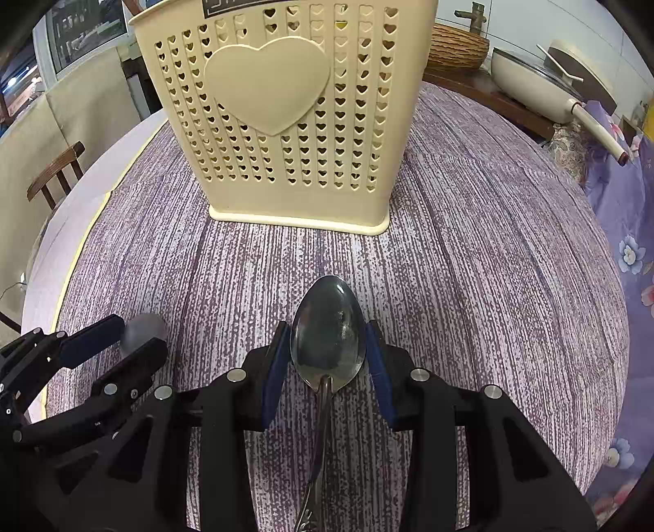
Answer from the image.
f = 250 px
Checking the surface at [329, 429] against the surface at [416, 119], the one with less depth is the surface at [329, 429].
In the real scene, the surface at [329, 429] and the surface at [128, 271] are separated by 17.8 cm, point to point.
The distance of the surface at [209, 75] from the surface at [416, 119] is about 26.9 cm.
The surface at [399, 334] and the surface at [468, 345] are 4.2 cm apart.
In this image, the depth of the surface at [399, 334] is roughly 12.8 cm.
Measured from the camera, the surface at [220, 459] is 4.3 cm away.
